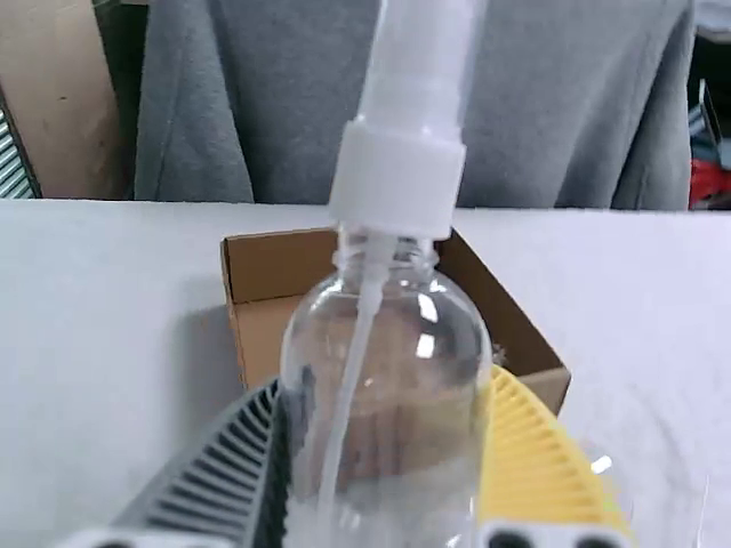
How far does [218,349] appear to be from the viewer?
346 millimetres

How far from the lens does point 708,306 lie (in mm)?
397

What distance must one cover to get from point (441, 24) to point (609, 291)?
0.370 m

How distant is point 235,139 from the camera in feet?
1.714

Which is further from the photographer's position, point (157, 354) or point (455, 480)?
point (157, 354)

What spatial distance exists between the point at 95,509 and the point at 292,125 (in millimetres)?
374

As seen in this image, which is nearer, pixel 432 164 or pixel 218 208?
pixel 432 164

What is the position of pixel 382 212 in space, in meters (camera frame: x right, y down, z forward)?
(0.003, -0.011, 0.093)

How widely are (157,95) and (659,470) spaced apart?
48.6 centimetres

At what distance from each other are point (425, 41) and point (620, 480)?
27.4 cm

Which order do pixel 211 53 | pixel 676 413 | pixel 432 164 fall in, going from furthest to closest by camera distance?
pixel 211 53 → pixel 676 413 → pixel 432 164

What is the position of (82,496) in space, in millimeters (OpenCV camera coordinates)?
(-144, 111, 261)

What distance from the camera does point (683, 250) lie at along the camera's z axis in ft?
1.511

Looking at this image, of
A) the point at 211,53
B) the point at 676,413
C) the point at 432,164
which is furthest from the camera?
the point at 211,53

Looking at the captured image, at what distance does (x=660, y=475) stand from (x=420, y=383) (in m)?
0.252

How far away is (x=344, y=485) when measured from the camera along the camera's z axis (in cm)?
10.2

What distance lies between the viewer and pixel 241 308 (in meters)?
0.388

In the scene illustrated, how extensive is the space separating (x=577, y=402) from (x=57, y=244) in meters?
0.415

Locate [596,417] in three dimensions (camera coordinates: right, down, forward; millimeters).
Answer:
(138, 85, 311)

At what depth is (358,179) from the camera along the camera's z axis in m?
0.093

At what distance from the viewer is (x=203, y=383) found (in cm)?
32.2

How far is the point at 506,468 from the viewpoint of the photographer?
3.64 inches
